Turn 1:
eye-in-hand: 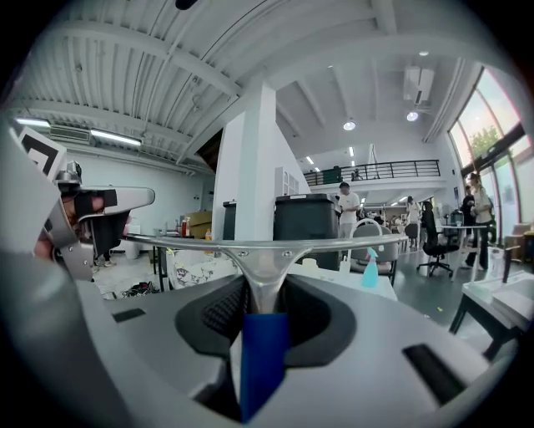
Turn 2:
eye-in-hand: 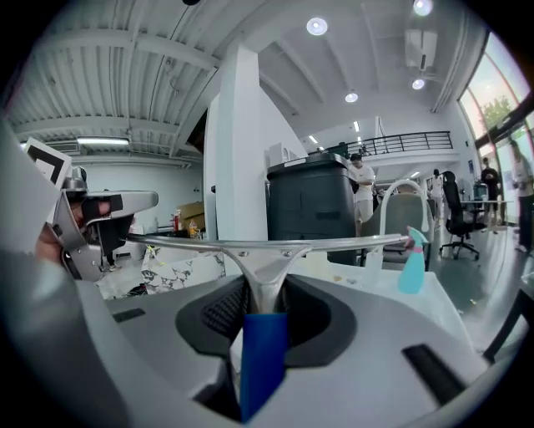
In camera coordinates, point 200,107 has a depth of 142 cm.
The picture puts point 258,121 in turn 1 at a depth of 93 cm.
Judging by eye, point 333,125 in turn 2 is 455 cm from the camera.
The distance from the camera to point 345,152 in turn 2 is 472 cm.
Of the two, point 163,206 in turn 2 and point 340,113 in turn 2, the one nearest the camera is point 163,206 in turn 2.
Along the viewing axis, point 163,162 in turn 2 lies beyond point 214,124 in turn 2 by 133 cm.
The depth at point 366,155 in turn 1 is 483 cm.
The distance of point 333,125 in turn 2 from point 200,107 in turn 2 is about 550 cm.
